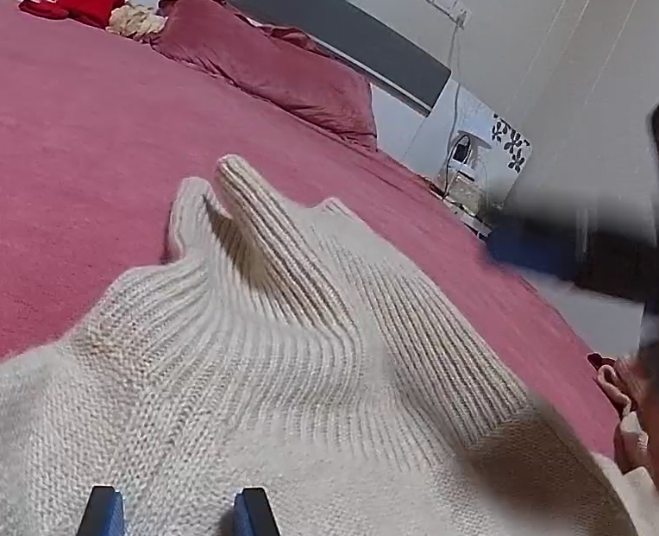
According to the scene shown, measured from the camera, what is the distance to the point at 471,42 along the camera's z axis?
77.34 inches

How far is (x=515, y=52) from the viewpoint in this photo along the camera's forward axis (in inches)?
80.41

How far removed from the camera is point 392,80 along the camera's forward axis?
1.882 metres

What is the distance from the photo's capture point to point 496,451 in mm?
209

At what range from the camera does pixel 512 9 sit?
1.957 meters

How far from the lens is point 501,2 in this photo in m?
1.927

